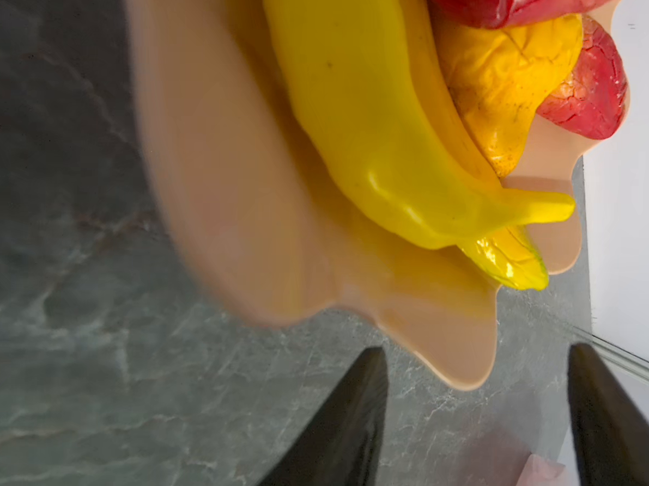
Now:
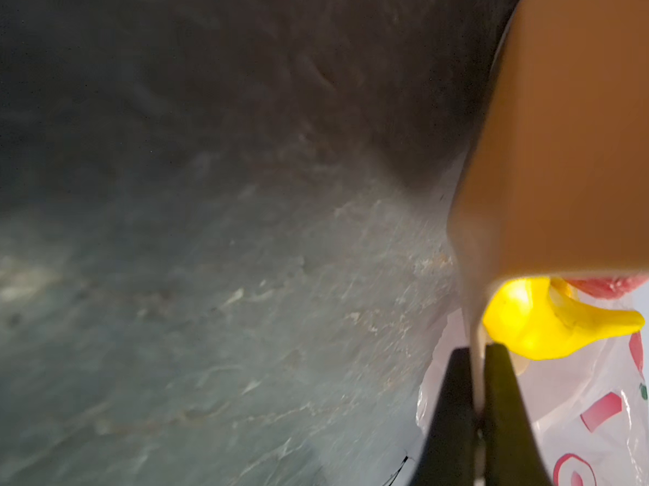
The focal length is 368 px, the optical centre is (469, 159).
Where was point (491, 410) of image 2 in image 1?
on the gripper
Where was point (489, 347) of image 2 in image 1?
moved
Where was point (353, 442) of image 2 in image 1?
out of view
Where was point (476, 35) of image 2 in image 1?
out of view
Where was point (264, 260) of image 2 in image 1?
out of view
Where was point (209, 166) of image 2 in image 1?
out of view
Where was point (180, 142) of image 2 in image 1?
out of view
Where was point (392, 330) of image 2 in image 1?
out of view
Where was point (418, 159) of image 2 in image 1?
out of view
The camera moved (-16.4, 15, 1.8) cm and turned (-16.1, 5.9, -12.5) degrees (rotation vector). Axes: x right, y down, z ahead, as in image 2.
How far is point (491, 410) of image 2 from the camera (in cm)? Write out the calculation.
Same point in image 1: it moves with the camera, so can't triangulate
Depth ~ 7.4 cm
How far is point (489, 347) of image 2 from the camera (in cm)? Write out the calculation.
Same point in image 1: it moved, so can't triangulate
Depth ~ 9.3 cm
